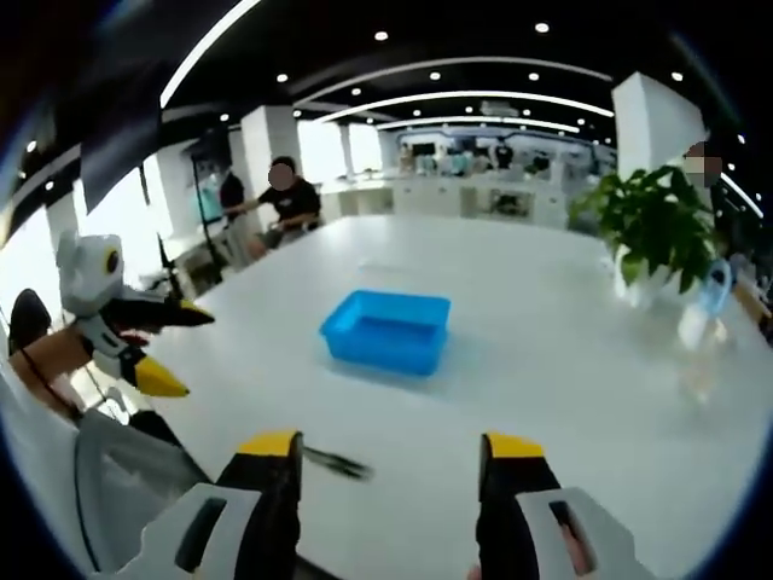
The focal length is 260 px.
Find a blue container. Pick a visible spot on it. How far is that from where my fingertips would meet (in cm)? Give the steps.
Where the fingertips would meet: at (397, 426), depth ≈ 12.5 cm
Blue container: at (377, 329), depth ≈ 42.8 cm
Forward = object depth - fingertip depth = 42.8 - 12.5 = 30.3 cm
Right of the fingertips ≈ -2.5 cm
Down from the fingertips ≈ -2.9 cm
Total distance = sqrt(forward^2 + right^2 + down^2) = sqrt(30.3^2 + (-2.5)^2 + (-2.9)^2) = 30.5 cm
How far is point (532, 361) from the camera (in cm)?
32.8
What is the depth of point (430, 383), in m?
0.324
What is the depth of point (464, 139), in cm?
430.8
